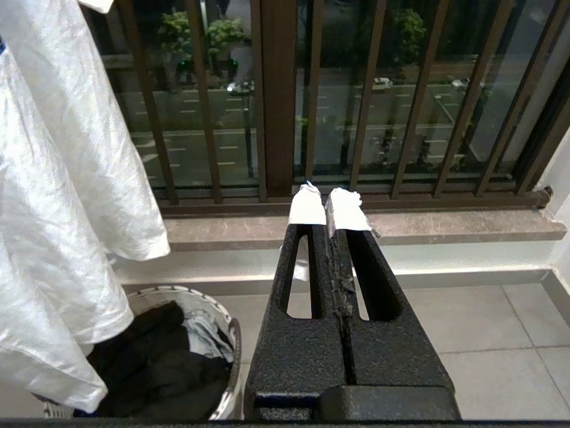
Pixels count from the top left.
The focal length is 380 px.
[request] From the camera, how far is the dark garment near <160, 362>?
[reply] 78.5 cm
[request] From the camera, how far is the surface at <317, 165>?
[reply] 106.0 cm
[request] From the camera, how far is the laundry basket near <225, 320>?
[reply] 81.4 cm
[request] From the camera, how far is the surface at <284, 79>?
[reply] 87.7 cm
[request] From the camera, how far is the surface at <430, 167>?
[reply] 107.6 cm
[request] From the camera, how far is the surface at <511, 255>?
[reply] 114.6 cm
